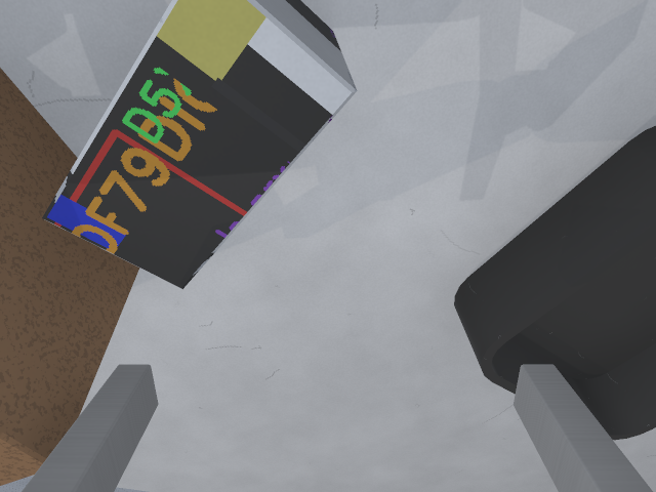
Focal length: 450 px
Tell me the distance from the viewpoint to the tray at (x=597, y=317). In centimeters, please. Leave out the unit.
21.0
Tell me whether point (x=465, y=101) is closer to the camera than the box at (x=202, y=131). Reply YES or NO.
NO
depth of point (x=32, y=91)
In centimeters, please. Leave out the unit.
13.5
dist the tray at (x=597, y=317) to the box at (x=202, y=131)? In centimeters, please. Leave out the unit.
20.2
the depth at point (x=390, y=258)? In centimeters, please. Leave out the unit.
18.4
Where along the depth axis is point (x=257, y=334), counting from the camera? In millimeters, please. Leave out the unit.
205
